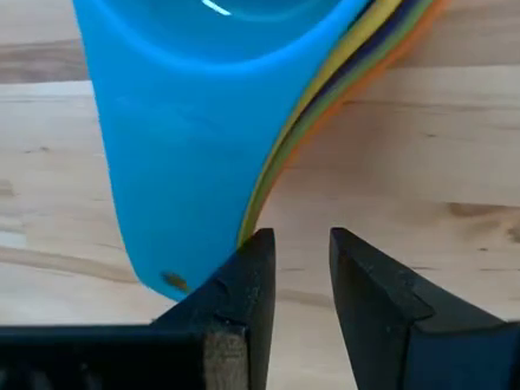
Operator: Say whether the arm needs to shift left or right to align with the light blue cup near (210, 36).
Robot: left
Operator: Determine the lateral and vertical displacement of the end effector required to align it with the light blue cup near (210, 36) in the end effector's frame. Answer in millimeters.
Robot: left by 28, up by 56
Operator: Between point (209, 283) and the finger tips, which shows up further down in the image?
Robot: point (209, 283)
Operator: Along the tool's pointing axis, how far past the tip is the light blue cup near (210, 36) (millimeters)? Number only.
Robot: 26
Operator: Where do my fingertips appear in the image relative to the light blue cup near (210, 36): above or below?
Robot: below
